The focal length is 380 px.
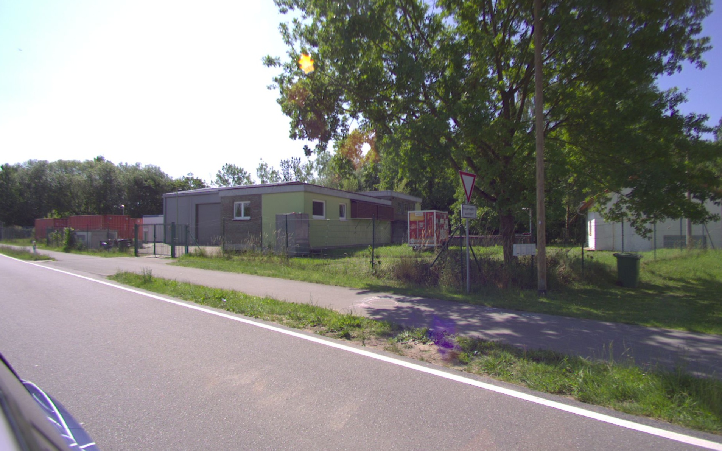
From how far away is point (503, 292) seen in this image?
904cm

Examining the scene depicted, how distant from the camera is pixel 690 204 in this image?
10.3 meters

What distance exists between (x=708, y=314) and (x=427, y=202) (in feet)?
137

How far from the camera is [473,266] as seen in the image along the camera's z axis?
32.1ft

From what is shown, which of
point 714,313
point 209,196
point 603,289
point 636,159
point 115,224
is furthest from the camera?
point 115,224

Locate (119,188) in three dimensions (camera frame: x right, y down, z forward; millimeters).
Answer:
(-46942, -6905, 72814)

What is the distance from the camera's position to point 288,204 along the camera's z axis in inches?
845

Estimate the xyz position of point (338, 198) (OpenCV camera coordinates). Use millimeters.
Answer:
(-1470, -1701, 24185)

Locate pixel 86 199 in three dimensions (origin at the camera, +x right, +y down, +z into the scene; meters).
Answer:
(-53.46, -5.02, 72.93)

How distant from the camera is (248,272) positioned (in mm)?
12590

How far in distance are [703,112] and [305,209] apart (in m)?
16.7

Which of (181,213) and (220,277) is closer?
(220,277)

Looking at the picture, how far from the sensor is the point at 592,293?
35.5 ft

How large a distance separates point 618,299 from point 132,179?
80.6 meters

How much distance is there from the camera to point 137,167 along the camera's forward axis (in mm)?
75695

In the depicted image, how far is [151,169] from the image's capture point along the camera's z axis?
2989 inches

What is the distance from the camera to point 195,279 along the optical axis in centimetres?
1162

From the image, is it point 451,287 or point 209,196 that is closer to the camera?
point 451,287

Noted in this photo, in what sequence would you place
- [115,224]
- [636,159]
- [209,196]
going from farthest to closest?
[115,224] → [209,196] → [636,159]

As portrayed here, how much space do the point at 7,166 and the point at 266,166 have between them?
4486 centimetres

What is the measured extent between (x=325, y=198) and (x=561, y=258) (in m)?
13.5

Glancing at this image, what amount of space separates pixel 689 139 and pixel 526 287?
5.73 metres

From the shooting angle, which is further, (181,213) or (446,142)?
(181,213)
